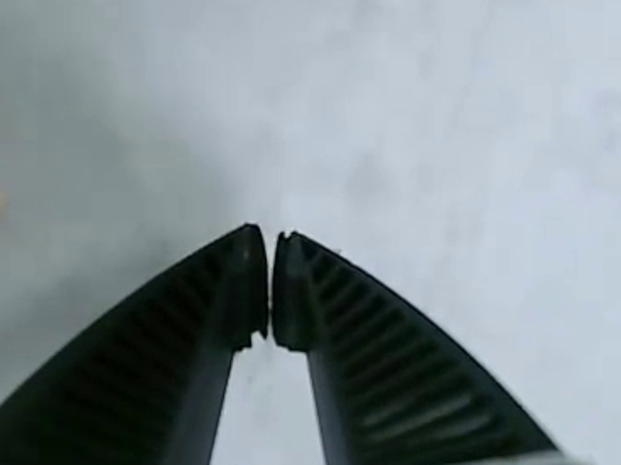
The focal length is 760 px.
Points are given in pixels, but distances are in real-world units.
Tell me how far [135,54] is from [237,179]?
33mm

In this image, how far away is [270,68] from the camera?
0.531 ft

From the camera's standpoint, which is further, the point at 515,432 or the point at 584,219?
the point at 584,219

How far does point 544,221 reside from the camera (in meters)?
0.190

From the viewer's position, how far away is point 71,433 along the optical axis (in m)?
0.092

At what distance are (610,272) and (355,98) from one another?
0.084 metres

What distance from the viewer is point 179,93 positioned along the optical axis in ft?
0.512

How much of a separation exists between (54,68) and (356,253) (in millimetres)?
75

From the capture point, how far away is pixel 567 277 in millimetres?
195

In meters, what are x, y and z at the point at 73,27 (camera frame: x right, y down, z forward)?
(-0.047, -0.040, 0.148)

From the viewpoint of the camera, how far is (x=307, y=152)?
0.167m

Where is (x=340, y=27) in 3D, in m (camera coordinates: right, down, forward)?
(0.007, -0.046, 0.166)

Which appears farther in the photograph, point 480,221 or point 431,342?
point 480,221

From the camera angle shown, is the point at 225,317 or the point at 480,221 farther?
the point at 480,221

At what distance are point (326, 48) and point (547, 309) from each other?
0.087 m

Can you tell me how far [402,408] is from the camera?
0.095 m

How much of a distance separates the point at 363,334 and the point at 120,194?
2.71 inches

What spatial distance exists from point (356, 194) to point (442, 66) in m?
0.037

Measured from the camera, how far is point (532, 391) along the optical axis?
19.5 centimetres

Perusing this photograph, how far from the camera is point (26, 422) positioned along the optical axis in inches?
3.68

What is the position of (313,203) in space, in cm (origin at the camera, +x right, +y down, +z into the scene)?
(0.1, -0.7, 16.9)
